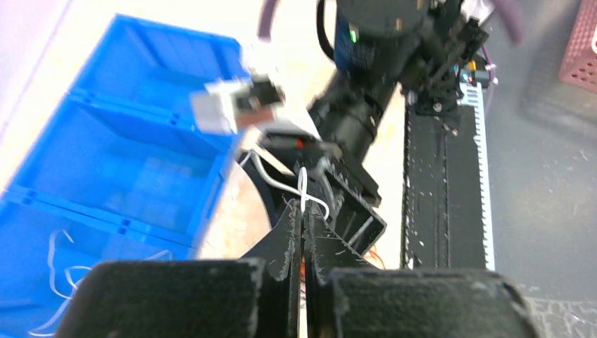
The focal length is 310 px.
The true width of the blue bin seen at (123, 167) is 152 millimeters.
